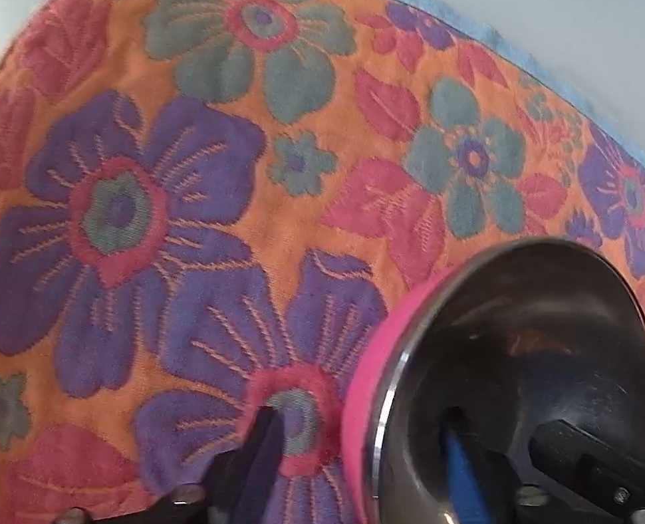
**How much is the distance from the flowered cloth located at (130, 200) to the pink bowl located at (516, 373)? (in mm) No need to be exact. Number only.**
149

**How much is the distance from pixel (346, 491) to pixel (213, 145)? (in mm) No need to be exact. Number only.**
138

**How much is the distance from pixel (333, 126) to pixel (630, 249)? (in mm) No need to be exact. Number only.**
195

**How much is the distance from pixel (288, 11) to pixel (423, 50)? (in mm) No need to be exact. Number only.**
69

**Let me know how far beyond the pink bowl located at (516, 373) pixel (423, 50) sits along the viewing direction. (in mm) No need to be exact. Number only.**
57

